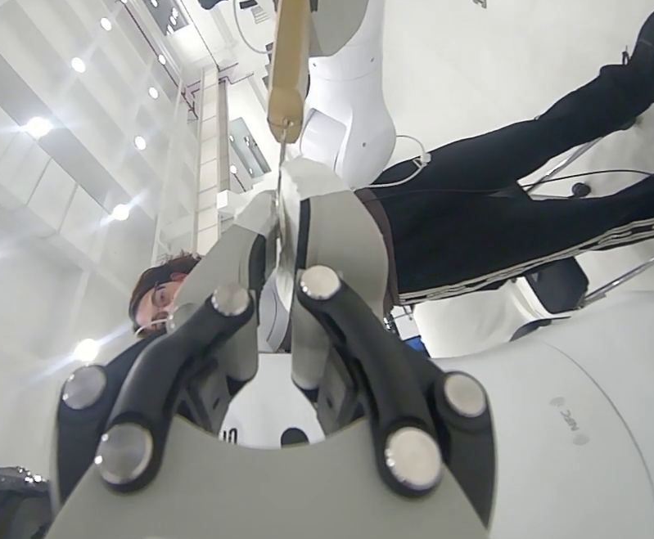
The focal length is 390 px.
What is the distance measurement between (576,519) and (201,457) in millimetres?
384

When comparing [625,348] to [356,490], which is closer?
[356,490]

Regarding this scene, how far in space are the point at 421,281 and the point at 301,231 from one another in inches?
42.02

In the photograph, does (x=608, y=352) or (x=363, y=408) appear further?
(x=608, y=352)

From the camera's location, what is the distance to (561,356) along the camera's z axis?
41.4 centimetres

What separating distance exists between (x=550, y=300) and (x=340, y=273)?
4.486 feet

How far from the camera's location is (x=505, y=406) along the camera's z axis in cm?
39.8

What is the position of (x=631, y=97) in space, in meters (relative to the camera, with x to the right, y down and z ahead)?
(0.831, -0.463, 1.100)

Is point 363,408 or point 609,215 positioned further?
point 609,215

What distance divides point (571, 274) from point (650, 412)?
38.06 inches

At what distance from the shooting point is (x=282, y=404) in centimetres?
36.8

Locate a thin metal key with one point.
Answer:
(281,162)

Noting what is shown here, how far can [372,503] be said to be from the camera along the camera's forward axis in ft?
0.209

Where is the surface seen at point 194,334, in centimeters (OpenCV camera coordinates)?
(-2.6, 1.3, 8.0)

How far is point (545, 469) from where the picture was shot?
14.27 inches

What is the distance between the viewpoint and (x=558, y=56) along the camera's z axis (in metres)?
1.441

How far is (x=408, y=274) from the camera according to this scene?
110.7 centimetres

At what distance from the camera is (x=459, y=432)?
0.243 feet
